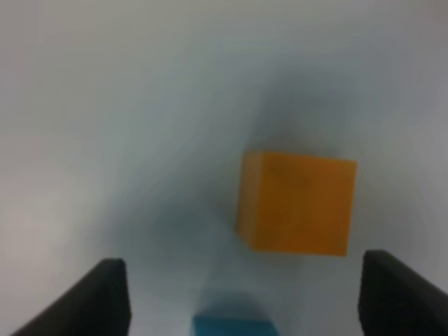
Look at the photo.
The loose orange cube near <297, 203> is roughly 5.0cm across.
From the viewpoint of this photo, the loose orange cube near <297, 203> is 15.8cm away.
